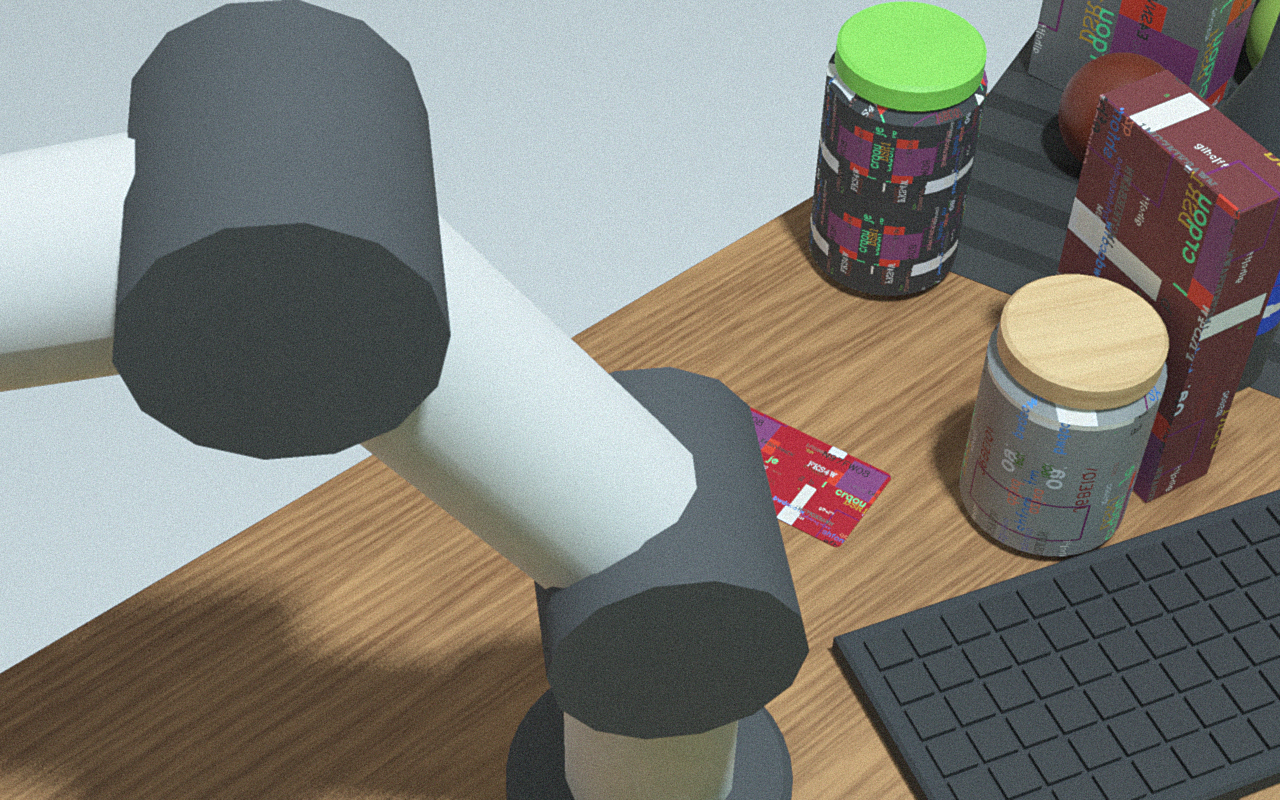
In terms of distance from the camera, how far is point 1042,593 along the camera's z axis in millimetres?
849

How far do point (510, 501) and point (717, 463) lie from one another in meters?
0.090

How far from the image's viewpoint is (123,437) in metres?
1.998

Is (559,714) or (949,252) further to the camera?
(949,252)

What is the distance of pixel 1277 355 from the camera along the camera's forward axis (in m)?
0.977

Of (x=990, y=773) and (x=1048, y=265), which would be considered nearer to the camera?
(x=990, y=773)

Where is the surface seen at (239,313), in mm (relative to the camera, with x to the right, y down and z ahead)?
(-103, -22, 491)

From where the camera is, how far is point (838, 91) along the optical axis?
92.8 cm

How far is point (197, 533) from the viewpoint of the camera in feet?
6.272

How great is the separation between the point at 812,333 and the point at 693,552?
0.389 m

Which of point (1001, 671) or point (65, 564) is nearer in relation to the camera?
point (1001, 671)

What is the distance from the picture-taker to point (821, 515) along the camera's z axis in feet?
2.948

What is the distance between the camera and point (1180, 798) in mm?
782

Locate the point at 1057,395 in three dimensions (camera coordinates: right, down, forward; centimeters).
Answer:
(17.6, -0.2, 80.9)

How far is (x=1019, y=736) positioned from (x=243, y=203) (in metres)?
0.452

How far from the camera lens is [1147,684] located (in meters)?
0.816

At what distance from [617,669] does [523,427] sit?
10.5 centimetres
